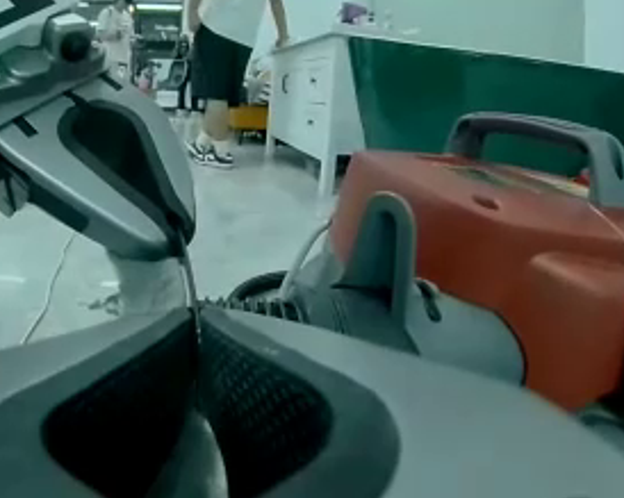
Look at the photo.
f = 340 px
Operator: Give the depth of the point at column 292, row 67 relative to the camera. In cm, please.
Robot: About 182 cm.
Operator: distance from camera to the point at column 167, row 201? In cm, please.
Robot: About 16 cm.
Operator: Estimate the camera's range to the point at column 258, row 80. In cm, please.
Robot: About 248 cm.
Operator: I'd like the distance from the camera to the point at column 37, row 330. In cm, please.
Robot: About 56 cm.
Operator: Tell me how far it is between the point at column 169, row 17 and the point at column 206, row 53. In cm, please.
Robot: About 314 cm.
